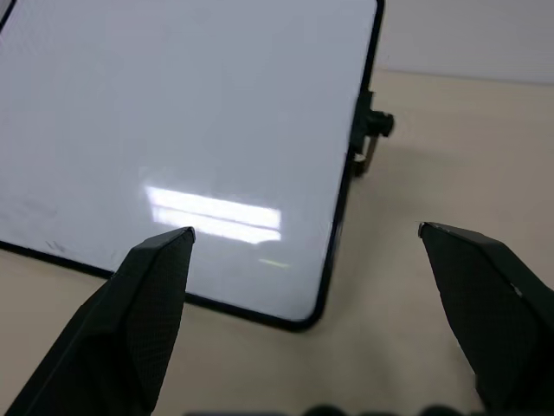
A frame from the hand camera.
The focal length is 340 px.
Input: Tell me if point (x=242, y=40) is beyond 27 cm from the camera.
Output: No.
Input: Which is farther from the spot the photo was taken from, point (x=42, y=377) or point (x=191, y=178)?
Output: Point (x=191, y=178), by depth.
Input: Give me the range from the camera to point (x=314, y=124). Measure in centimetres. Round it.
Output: Depth: 18 cm.
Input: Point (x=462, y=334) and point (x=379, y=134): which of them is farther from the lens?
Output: Looks like point (x=379, y=134).
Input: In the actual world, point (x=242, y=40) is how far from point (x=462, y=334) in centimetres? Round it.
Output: Approximately 18 cm.
